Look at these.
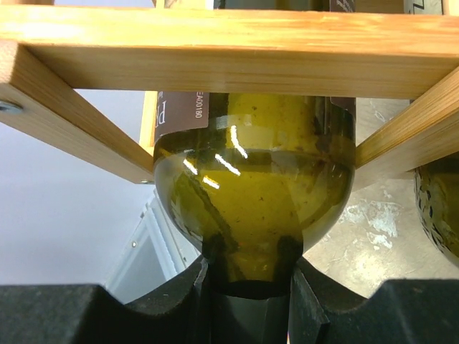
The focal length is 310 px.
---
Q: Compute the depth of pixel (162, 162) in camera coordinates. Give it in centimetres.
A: It's roughly 10.4 cm from the lens.
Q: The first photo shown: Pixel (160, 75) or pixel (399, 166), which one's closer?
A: Pixel (160, 75) is nearer the lens.
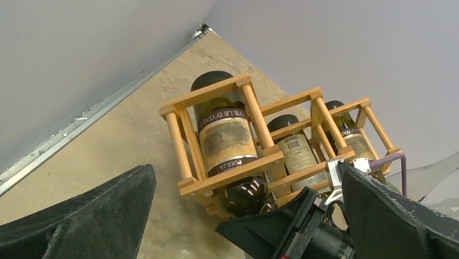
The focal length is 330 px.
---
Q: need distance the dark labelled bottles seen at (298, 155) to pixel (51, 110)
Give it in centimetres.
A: That's roughly 41.2 cm.
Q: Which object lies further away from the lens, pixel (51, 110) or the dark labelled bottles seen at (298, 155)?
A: The more distant is the dark labelled bottles seen at (298, 155).
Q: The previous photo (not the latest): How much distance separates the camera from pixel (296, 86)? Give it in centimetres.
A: Somewhere near 7.1 cm.
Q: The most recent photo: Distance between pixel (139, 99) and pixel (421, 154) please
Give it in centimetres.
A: 78.1 cm
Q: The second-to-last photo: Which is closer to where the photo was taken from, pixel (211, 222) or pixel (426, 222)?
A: The closer one is pixel (211, 222).
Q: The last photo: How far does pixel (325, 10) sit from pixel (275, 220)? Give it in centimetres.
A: Straight line: 59.7 cm.
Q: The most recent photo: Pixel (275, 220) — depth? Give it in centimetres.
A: Approximately 38.9 cm.
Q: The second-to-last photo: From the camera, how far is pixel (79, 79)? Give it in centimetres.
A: 7.3 cm from the camera.
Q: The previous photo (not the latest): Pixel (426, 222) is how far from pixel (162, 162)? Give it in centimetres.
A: I'd say 11.1 cm.
